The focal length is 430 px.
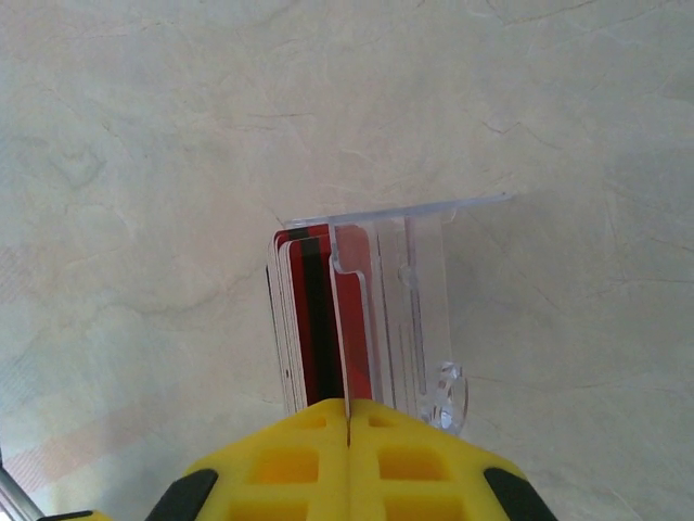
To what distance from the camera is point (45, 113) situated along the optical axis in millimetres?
380

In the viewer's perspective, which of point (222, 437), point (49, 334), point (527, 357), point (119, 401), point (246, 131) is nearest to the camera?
point (527, 357)

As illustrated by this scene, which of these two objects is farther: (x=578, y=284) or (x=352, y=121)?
(x=352, y=121)

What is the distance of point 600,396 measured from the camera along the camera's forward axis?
16.4cm

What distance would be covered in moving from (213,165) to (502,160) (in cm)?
17.5

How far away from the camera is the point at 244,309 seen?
0.27 m

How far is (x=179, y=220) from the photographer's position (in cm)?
29.4

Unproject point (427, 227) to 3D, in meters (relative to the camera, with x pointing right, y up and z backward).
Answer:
(0.038, 0.015, -0.190)

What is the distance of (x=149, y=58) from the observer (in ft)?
0.94

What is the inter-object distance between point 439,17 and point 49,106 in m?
0.36

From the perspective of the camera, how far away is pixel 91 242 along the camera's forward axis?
36.8 centimetres

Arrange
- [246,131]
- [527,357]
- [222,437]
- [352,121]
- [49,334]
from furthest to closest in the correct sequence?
[49,334] → [222,437] → [246,131] → [352,121] → [527,357]

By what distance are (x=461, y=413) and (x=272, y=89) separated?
19.1cm

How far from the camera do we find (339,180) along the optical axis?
21.6 centimetres

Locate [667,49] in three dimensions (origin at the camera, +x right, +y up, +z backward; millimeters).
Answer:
(106, 69, -137)

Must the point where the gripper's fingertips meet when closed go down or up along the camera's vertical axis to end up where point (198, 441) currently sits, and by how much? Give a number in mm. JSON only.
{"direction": "down", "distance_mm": 102}

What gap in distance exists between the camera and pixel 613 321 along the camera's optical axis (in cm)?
15.8

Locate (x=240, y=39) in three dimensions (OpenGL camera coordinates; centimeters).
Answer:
(-5.7, 12.5, -23.8)

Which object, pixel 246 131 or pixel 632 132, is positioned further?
pixel 246 131

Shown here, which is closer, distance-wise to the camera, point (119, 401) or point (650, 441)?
point (650, 441)

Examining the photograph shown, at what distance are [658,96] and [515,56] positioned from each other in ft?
0.17

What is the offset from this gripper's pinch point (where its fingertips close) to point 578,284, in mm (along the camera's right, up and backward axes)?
(89, 26, -69)

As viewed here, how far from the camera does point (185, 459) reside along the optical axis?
1.112 feet

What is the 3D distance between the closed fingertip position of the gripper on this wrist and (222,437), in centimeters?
24.9

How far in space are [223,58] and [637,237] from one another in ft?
0.75

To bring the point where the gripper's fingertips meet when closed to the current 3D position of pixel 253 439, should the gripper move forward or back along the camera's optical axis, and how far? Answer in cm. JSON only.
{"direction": "back", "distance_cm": 2.0}

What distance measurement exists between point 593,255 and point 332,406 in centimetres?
12.4
